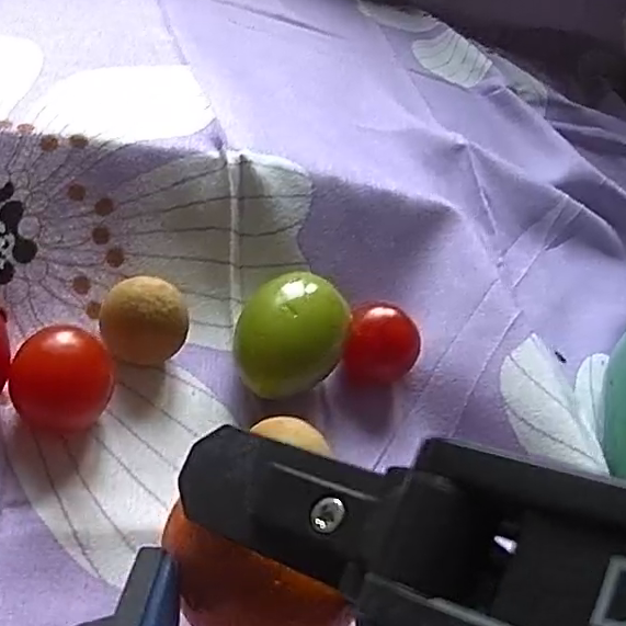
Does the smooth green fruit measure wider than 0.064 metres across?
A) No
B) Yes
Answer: A) No
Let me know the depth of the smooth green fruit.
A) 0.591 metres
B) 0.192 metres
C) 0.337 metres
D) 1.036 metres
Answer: B) 0.192 metres
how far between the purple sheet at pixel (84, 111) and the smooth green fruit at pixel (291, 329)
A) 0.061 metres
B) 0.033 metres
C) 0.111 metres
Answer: C) 0.111 metres
